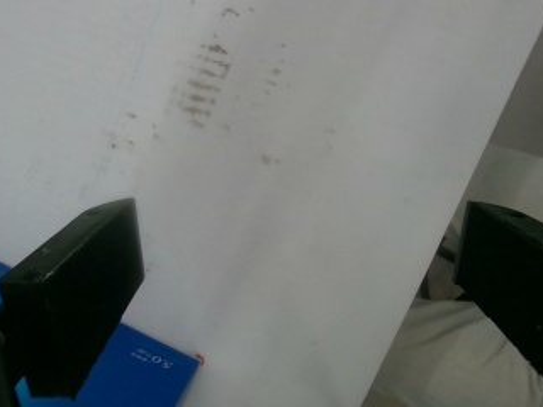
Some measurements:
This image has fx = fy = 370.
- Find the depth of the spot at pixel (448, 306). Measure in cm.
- About 49.1 centimeters.
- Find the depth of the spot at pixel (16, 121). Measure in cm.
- About 33.0 centimeters.
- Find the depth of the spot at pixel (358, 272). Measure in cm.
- About 31.6 centimeters.
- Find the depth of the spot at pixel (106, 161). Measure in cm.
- About 32.6 centimeters.
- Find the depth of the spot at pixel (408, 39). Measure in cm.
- About 30.5 centimeters.
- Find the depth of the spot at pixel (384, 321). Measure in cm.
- About 31.6 centimeters.
